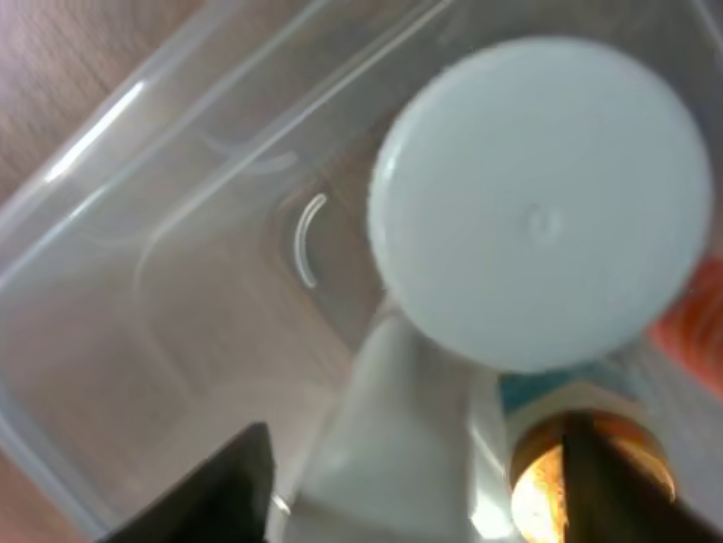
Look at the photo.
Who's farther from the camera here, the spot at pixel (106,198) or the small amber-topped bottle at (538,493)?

The spot at pixel (106,198).

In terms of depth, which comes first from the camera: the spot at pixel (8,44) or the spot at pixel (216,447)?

The spot at pixel (8,44).

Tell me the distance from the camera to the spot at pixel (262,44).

0.153 metres.

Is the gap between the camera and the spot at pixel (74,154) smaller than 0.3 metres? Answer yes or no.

Yes.

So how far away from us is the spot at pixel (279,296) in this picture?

0.175 metres.

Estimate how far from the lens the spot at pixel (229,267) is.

0.175 metres.

